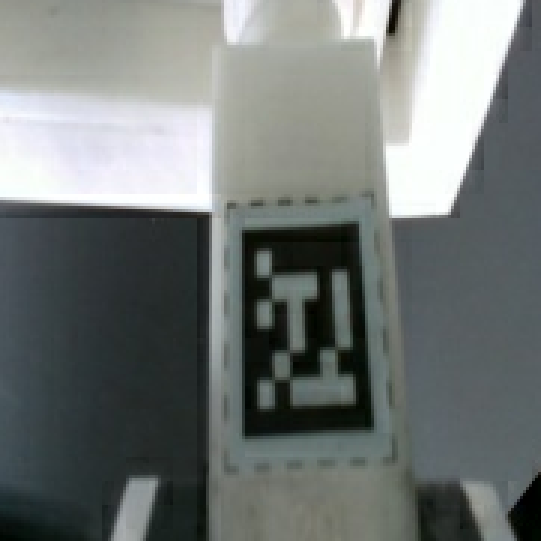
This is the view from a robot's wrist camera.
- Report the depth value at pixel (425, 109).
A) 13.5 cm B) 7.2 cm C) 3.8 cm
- A
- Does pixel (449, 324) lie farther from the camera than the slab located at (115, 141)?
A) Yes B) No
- A
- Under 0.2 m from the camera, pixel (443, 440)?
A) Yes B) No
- B
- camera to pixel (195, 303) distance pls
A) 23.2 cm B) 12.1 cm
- A
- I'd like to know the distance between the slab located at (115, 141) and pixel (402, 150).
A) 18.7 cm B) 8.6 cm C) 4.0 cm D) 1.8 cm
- B
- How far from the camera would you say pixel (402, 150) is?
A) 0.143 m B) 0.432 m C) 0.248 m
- A
